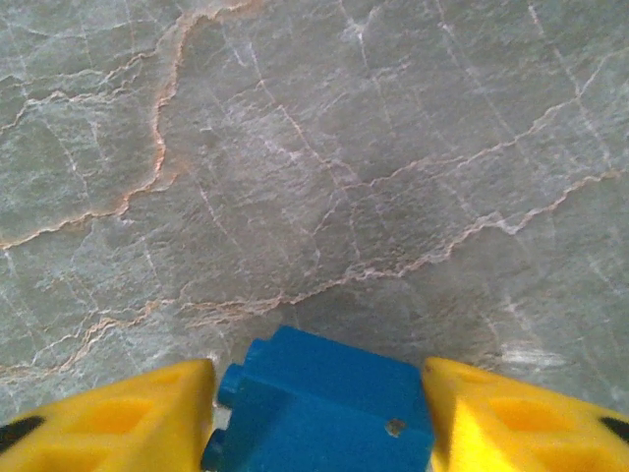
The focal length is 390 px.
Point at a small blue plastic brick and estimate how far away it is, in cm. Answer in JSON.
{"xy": [317, 403], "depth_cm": 7.5}
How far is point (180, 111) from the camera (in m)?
0.105
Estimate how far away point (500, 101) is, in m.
0.092
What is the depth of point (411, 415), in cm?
7.7
